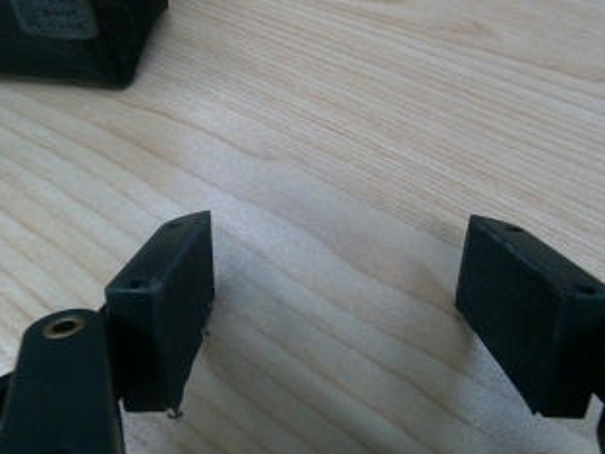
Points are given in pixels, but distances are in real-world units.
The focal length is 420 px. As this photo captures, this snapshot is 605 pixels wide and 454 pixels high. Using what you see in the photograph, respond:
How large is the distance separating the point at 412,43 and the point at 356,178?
0.066 metres

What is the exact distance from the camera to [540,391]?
0.069m

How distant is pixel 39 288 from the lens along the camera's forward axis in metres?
0.105

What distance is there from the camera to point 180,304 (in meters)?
0.072

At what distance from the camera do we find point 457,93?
14.3cm

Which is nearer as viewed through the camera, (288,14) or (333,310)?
(333,310)

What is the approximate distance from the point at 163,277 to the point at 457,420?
73mm

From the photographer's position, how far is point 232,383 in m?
0.097

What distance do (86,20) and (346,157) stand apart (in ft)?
0.271

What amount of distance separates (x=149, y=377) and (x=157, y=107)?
9.7 cm

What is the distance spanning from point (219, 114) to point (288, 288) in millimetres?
63

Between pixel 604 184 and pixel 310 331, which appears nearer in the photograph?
pixel 310 331

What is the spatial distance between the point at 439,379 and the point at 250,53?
121 millimetres

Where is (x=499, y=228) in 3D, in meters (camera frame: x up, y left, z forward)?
(0.000, -0.039, 0.084)

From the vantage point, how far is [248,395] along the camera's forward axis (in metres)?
0.096

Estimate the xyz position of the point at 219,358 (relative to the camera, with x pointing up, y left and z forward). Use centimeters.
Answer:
(-3.1, 2.0, 9.9)

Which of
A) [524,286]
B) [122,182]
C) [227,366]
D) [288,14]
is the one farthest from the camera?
[288,14]

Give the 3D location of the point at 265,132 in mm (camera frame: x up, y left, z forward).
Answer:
(30, 12, 132)

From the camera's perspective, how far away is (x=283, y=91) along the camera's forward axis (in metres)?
0.141

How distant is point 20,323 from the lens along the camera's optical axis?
0.101 metres

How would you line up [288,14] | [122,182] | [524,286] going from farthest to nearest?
[288,14], [122,182], [524,286]

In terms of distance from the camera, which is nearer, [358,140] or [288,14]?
[358,140]

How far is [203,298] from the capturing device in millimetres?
88
